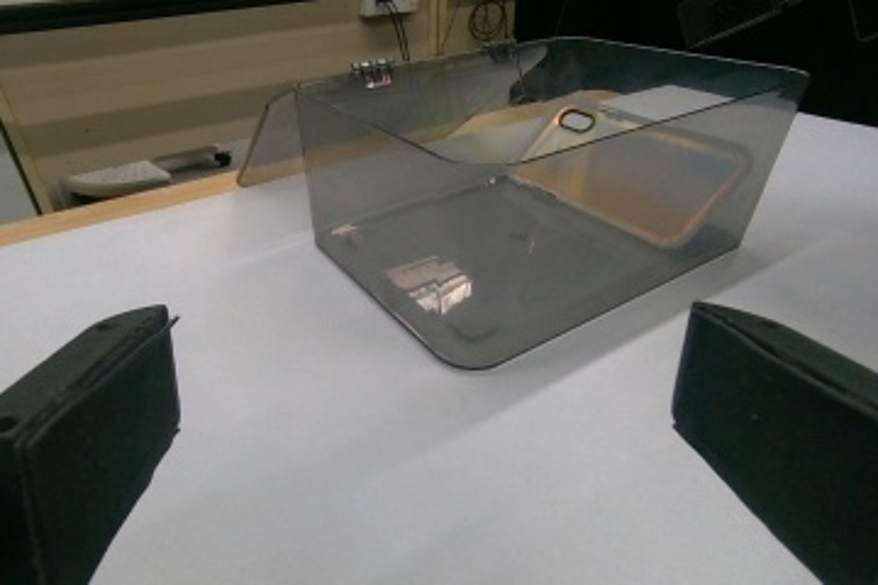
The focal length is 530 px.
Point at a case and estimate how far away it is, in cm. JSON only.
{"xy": [632, 171], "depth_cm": 22.0}
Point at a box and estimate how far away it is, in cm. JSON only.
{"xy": [486, 330], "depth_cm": 22.6}
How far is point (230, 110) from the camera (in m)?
1.408
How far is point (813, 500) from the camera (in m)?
0.069
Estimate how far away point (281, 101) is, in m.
0.314
